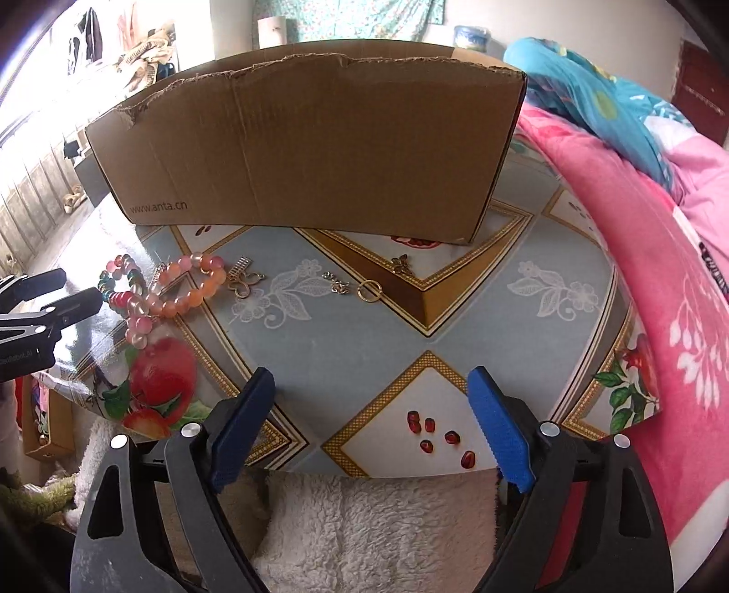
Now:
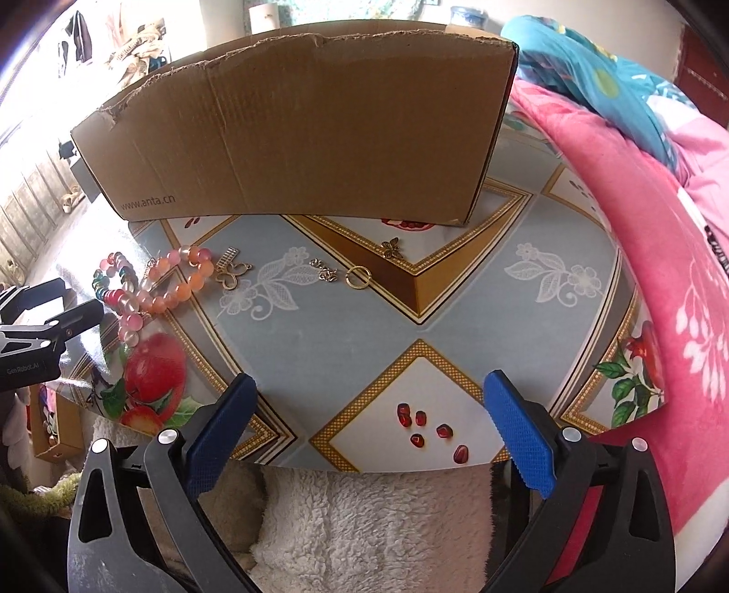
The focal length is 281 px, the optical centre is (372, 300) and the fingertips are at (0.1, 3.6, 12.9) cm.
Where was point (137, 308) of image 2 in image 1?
[146, 311]
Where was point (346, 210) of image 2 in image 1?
[358, 226]
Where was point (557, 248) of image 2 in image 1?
[556, 266]
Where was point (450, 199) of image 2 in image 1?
[458, 218]
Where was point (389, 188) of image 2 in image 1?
[403, 207]
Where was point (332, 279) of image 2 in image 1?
[344, 292]
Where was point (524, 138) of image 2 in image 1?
[525, 161]
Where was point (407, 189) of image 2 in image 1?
[419, 208]
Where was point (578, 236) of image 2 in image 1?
[576, 254]
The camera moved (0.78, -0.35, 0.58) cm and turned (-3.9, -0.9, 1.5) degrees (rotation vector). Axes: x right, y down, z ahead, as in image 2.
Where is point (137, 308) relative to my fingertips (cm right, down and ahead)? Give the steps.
Same point in image 1: (146, 311)
Lens distortion: too large to triangulate
Depth ≈ 12.9 cm
Right of the camera ≈ -14.7 cm
Down from the camera ≈ 0.5 cm
From the fingertips = (right, down, depth) − fingertips = (-14.7, 0.5, 12.9) − (0.1, 3.6, 12.9) = (-14.8, -3.1, 0.0) cm
Is that point where the fingertips would close? no
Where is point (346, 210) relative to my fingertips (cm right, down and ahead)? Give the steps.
Same point in image 1: (358, 226)
Lens distortion: too large to triangulate
Depth ≈ 16.2 cm
Right of the camera ≈ -1.6 cm
Down from the camera ≈ -5.4 cm
From the fingertips = (right, down, depth) − fingertips = (-1.6, -5.4, 16.2) − (0.1, 3.6, 12.9) = (-1.7, -9.0, 3.3) cm
Is that point where the fingertips would close? no
